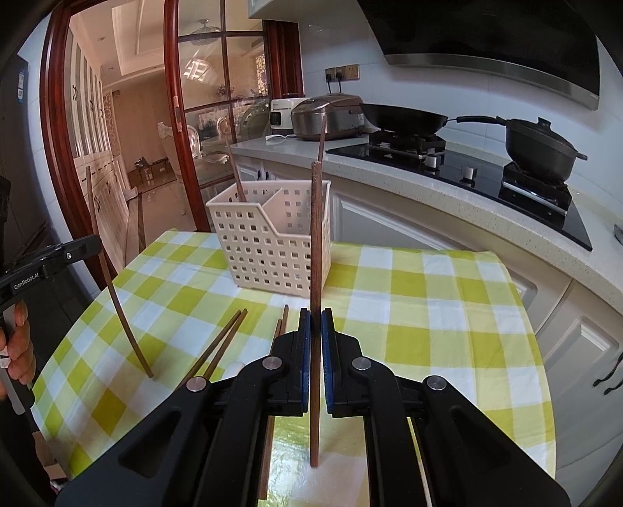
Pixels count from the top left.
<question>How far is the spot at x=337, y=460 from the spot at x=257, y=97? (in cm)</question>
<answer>175.2 cm or so.</answer>
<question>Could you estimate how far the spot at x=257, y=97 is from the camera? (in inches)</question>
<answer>That's 51.9 in.</answer>
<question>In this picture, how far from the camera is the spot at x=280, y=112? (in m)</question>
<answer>Around 1.118 m.</answer>
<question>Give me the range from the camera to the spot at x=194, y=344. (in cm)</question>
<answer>The camera is 28.1 cm from the spot at x=194, y=344.</answer>
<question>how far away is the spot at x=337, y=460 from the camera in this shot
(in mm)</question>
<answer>Its depth is about 163 mm.</answer>
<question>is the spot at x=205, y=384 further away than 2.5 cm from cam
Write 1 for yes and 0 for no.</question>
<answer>1</answer>
